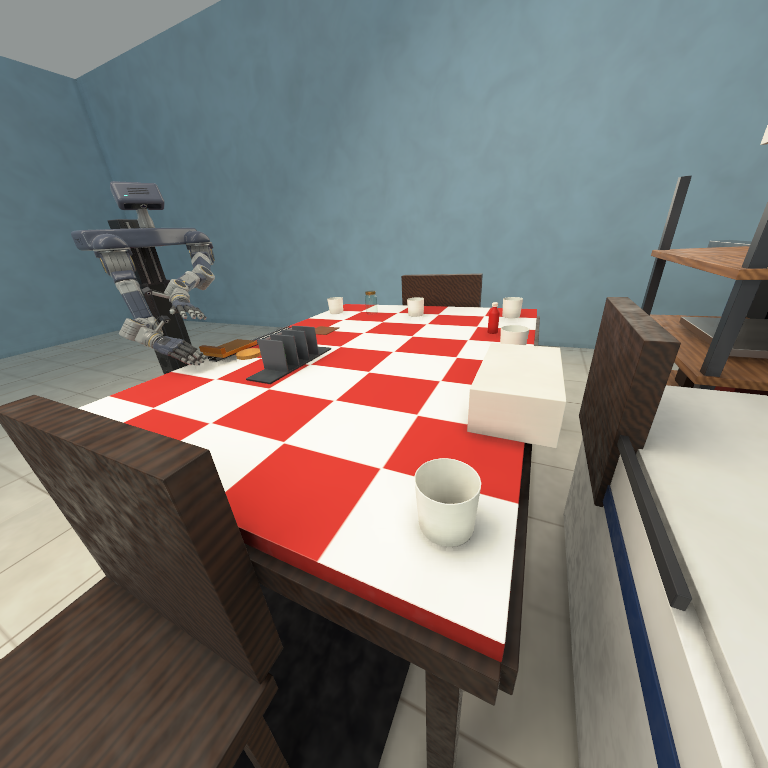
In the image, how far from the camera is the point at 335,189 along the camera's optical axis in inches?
144.15

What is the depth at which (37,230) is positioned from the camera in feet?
14.65

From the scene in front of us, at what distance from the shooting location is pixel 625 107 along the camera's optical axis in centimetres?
243.9

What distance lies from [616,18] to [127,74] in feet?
18.80

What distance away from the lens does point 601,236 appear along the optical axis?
2821mm

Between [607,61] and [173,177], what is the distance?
210.47 inches

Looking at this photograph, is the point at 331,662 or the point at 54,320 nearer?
the point at 331,662

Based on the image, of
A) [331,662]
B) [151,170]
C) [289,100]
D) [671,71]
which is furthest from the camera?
[151,170]

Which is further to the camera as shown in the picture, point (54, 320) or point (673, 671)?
point (54, 320)

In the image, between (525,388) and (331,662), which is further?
(331,662)

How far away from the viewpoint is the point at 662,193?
2.55 metres

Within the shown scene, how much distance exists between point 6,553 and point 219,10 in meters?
5.24

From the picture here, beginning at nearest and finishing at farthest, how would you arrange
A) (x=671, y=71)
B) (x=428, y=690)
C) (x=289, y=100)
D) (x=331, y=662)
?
(x=428, y=690)
(x=331, y=662)
(x=671, y=71)
(x=289, y=100)

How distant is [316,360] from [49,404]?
2.411 ft

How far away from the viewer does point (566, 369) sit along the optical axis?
9.196ft

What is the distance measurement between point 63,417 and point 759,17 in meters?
4.15

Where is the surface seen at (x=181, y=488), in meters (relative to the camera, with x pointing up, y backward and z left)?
(-0.124, -0.369, 0.241)

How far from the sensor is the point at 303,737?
0.81 m

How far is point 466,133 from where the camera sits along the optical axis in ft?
9.60

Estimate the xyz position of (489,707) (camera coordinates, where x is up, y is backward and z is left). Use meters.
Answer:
(-0.886, -0.850, -0.289)

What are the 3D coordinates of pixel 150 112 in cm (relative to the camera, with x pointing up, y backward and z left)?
(376.0, -430.1, 323.4)

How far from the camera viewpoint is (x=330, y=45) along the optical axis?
309.3cm

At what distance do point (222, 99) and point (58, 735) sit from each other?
17.736 ft
